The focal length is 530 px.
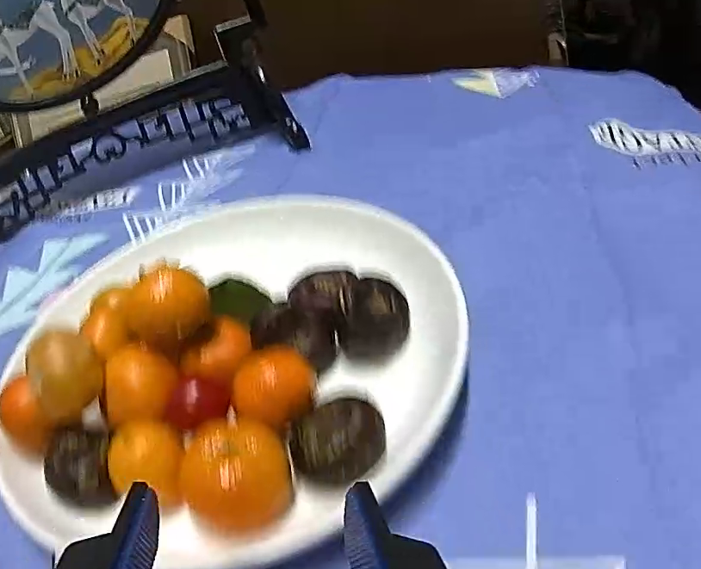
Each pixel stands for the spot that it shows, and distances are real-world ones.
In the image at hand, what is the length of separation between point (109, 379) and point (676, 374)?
10.85 inches

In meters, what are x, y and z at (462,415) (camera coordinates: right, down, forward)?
(0.054, 0.059, 0.239)

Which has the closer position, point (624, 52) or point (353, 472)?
point (353, 472)

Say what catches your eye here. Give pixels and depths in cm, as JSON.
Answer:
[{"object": "matt blue printed tablecloth", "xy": [636, 379], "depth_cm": 23.2}]

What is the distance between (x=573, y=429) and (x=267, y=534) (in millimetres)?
141

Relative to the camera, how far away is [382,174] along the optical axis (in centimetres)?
44.4

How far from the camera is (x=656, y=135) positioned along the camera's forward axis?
421 mm

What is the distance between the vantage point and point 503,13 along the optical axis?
3.422ft

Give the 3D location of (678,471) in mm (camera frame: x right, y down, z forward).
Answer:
(147, 72, 189)

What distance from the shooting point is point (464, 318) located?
0.778ft

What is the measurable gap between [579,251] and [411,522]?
0.664ft

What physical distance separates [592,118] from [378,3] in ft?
2.64

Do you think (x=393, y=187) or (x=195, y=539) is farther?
(x=393, y=187)

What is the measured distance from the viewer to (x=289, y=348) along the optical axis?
0.25 meters

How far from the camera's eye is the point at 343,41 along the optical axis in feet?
3.82

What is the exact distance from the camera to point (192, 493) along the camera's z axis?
0.621 feet

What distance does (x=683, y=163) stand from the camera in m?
0.38

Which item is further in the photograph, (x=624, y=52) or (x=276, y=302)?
(x=624, y=52)
